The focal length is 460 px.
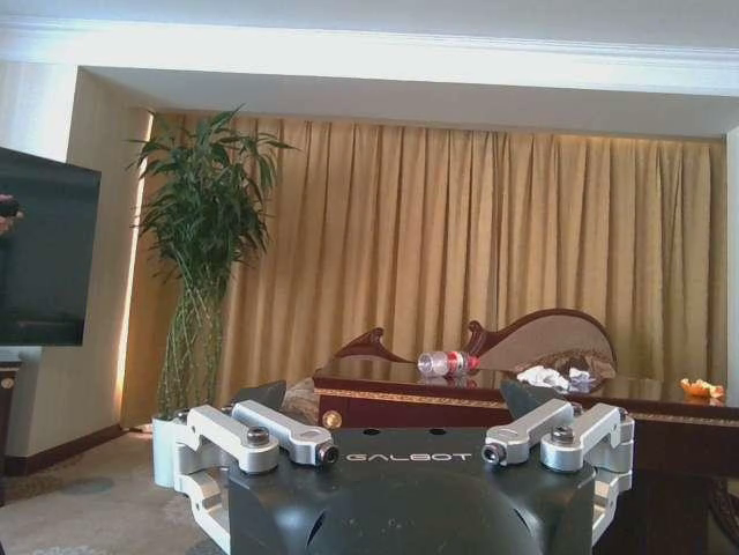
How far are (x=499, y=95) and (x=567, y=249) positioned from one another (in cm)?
120.5

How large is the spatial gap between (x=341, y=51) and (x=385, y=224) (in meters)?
1.154

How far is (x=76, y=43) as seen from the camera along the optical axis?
8.335ft

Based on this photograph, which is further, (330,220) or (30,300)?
(330,220)

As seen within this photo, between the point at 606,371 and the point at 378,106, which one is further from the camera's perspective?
the point at 378,106

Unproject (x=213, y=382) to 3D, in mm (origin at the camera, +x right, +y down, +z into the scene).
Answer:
(-905, 566, 2588)

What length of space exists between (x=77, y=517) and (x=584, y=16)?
3307mm

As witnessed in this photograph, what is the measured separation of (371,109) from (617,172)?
1.805m

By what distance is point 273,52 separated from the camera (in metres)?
2.490

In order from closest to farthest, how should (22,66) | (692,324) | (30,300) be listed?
(30,300) < (22,66) < (692,324)

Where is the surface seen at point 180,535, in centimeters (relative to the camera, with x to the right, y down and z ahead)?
(-79.2, 104.9, 186.9)

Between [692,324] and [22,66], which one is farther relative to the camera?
[692,324]

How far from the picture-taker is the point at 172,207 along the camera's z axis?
2.428 m

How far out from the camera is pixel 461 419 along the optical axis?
1.010 m

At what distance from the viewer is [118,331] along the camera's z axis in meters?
3.082

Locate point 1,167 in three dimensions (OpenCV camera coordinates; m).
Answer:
(-1.730, -0.541, 2.108)

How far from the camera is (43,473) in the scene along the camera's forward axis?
2417 millimetres

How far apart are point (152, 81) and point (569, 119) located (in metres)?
2.552

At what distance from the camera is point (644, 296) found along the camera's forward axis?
10.206 ft

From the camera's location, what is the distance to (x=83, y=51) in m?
2.536

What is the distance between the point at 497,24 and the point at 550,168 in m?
1.218

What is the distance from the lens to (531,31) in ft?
7.676

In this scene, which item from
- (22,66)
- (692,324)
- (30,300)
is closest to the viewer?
(30,300)
